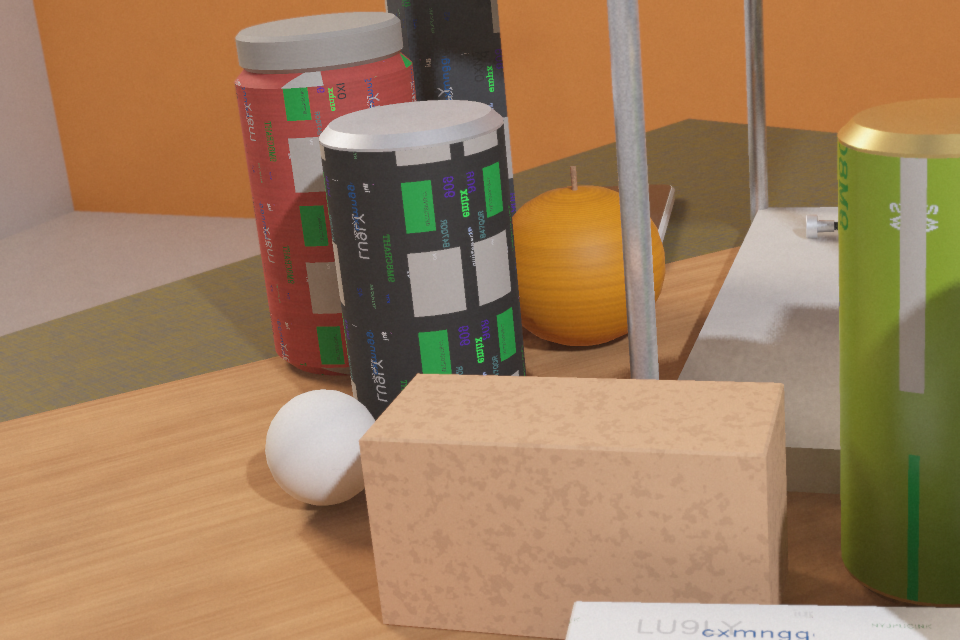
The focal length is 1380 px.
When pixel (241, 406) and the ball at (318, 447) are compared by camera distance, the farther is pixel (241, 406).
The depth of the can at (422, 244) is 47cm.
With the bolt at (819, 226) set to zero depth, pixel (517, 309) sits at -16cm.
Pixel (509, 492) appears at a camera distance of 37cm.
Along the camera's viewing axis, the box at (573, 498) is 37cm out.
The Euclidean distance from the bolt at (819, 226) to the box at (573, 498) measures 34cm.
